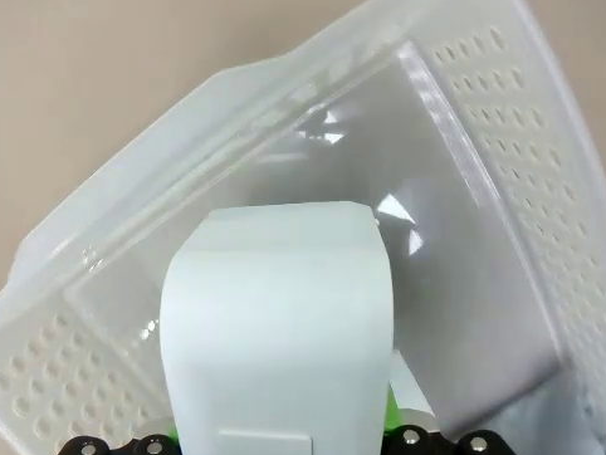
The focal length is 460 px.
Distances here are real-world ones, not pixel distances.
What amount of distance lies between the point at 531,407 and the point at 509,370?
0.075ft

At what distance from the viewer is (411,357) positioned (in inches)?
8.04

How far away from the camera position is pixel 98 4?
162 mm

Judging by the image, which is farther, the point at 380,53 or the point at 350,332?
the point at 380,53

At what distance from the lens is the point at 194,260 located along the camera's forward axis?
9.2cm

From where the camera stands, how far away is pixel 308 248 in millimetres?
95

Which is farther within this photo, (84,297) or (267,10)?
(84,297)

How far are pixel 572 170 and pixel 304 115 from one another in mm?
102

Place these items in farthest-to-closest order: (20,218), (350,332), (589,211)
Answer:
(20,218) → (589,211) → (350,332)

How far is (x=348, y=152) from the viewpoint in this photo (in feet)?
0.58

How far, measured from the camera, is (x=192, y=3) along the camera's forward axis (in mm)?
163

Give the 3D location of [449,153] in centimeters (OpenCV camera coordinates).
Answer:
(6.0, -3.0, 17.7)

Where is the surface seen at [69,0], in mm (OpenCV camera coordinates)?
(-98, -100, 161)

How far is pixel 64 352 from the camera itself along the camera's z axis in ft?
0.58

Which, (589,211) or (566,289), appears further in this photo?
(566,289)

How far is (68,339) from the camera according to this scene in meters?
0.18

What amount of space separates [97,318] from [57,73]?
11.6cm

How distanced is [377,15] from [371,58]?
0.07 metres

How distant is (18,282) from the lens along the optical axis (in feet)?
0.37

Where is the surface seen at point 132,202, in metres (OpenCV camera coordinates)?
(-0.072, -0.011, 0.183)

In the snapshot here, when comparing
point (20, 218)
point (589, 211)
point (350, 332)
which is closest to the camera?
point (350, 332)

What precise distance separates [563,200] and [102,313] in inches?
7.76

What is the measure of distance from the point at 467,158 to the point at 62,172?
0.17m
